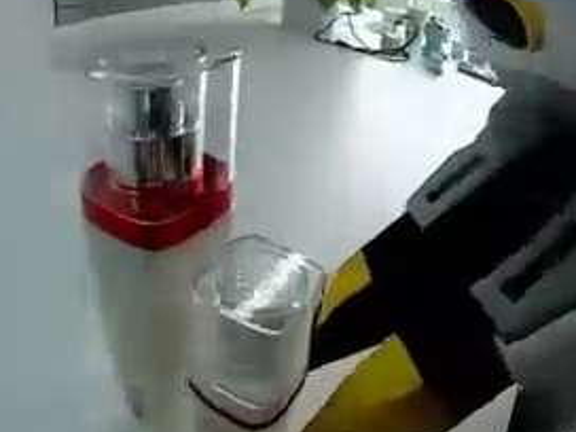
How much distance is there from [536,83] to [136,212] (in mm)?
116

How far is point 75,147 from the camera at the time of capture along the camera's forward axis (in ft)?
1.369

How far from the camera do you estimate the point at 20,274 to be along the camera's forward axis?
0.847ft

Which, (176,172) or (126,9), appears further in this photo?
(126,9)

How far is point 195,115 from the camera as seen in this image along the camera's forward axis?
11.2 centimetres

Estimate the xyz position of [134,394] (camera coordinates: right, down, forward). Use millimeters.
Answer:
(-61, 70, 159)

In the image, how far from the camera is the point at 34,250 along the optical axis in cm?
27.9

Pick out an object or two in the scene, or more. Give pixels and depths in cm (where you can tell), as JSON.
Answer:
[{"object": "red-collared pump bottle", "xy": [157, 221], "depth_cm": 11.3}, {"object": "small clear-capped bottle", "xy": [248, 348]}]

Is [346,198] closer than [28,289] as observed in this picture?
No

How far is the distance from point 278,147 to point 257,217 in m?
0.132

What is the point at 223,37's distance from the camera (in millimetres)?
904

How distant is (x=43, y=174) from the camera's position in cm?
36.7

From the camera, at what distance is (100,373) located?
206 millimetres

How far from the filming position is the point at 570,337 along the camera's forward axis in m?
0.084

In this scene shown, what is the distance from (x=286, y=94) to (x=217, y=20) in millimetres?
629

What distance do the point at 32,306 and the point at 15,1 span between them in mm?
2653

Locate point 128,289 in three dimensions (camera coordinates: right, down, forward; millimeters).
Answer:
(-47, 21, 124)

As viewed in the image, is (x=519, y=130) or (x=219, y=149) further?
(x=219, y=149)
